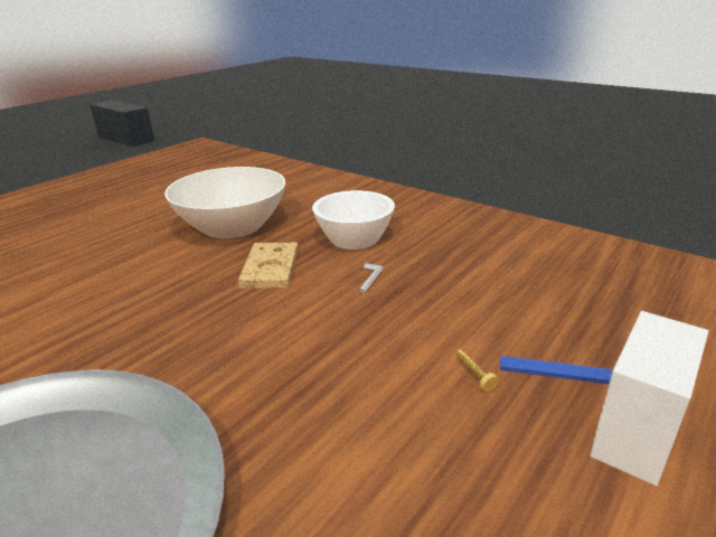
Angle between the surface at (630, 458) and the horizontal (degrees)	90
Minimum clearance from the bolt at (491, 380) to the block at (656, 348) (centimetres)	6.2
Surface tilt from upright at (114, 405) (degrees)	68
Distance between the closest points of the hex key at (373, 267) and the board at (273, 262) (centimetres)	6.1
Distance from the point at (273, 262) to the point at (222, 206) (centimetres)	14.6
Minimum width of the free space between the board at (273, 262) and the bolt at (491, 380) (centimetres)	16.0
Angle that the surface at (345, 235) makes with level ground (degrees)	66
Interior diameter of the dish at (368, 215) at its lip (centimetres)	6.9
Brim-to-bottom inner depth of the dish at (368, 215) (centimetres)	3.0
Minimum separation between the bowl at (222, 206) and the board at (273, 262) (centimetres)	2.2
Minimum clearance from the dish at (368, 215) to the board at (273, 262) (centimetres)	2.7
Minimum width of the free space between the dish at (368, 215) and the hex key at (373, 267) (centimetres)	3.1
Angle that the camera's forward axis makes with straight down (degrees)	61
